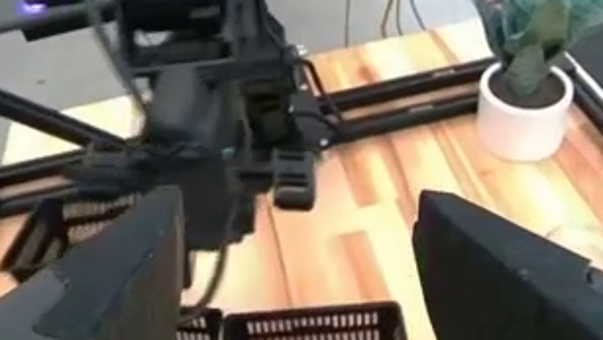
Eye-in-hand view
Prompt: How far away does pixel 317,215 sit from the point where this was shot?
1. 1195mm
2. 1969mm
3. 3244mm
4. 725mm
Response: 4. 725mm

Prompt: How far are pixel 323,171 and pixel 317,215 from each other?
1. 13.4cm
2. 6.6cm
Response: 2. 6.6cm

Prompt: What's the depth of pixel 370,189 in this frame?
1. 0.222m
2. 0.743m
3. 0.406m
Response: 2. 0.743m

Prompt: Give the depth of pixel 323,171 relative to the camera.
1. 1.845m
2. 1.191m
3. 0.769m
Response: 3. 0.769m

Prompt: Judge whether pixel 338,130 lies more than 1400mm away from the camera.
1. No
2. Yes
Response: 1. No

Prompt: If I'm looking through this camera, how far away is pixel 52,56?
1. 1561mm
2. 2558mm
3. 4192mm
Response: 2. 2558mm

